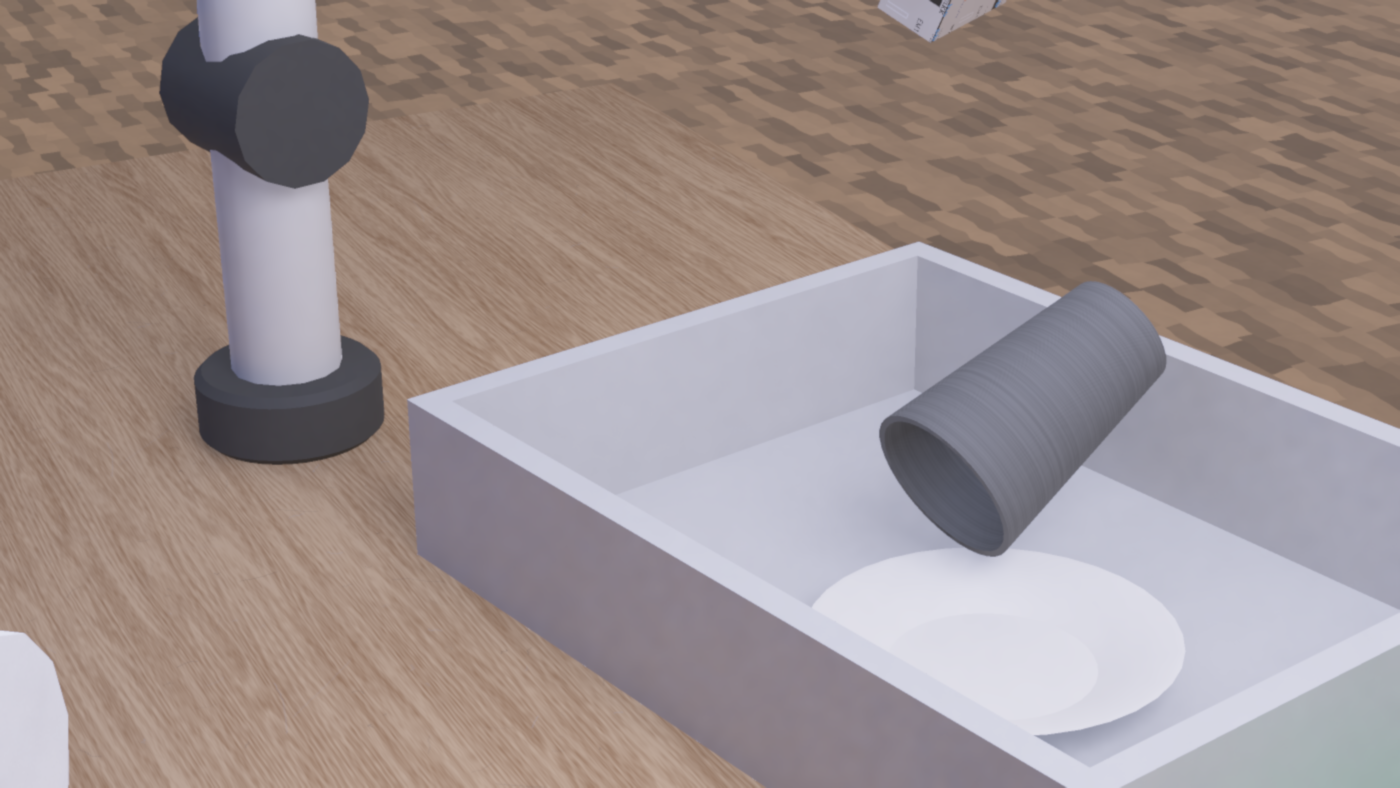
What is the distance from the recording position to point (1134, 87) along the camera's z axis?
14.458 feet

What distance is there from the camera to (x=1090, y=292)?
1.029 m

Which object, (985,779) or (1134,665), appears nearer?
(985,779)

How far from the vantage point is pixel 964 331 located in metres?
1.186

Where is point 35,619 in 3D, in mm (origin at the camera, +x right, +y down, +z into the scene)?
(-280, 95, 1028)

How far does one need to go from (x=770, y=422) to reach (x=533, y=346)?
0.177m

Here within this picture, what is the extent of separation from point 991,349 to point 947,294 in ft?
0.564

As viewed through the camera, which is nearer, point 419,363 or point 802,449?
point 802,449

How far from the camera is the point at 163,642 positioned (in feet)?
3.309

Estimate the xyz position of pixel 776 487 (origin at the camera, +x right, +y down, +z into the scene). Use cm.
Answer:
(3.5, 4.3, 112.7)

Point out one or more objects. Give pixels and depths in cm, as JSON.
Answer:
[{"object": "cup", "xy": [1022, 416], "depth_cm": 98.9}]

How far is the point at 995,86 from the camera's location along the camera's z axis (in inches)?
174.14

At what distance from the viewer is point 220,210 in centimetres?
114.0

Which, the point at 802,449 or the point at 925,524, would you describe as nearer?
the point at 925,524

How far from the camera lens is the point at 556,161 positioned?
1573mm

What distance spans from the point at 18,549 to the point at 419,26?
3.850 m

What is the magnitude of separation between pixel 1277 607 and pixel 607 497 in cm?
28.8

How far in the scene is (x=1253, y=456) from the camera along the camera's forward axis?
1.057 meters
